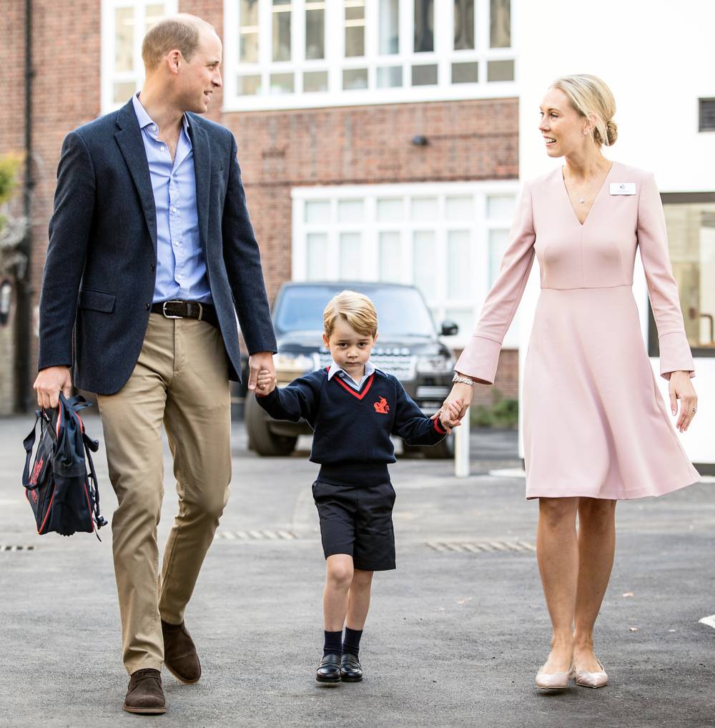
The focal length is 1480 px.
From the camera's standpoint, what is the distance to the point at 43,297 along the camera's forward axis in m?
4.82

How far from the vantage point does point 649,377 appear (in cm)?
511

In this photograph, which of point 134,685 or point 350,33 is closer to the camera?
point 134,685

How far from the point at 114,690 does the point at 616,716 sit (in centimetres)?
166

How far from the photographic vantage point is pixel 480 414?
2320cm

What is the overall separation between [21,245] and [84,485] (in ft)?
73.2

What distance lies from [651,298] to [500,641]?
1.57 m

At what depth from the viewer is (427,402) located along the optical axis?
48.7ft

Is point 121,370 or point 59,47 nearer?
point 121,370

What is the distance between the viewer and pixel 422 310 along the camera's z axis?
53.5ft

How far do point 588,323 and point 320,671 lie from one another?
1.50m

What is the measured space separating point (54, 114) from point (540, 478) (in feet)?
75.3

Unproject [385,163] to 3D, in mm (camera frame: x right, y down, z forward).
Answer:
(460, -3352, 24750)

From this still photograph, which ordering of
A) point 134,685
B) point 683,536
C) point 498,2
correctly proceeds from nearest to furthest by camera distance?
point 134,685
point 683,536
point 498,2

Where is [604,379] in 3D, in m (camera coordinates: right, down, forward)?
(0.85, 0.05, 5.07)

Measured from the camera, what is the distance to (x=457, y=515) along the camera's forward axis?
10453mm

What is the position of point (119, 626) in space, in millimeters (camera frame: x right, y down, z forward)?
(-993, 1091, 6164)

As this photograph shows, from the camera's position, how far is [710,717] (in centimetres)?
464

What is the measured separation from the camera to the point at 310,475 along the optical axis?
1333 cm

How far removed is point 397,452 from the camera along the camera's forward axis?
1673cm

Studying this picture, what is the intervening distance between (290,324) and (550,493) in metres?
10.9

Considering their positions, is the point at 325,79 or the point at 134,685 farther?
the point at 325,79

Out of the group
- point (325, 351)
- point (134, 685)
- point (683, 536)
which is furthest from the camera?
point (325, 351)
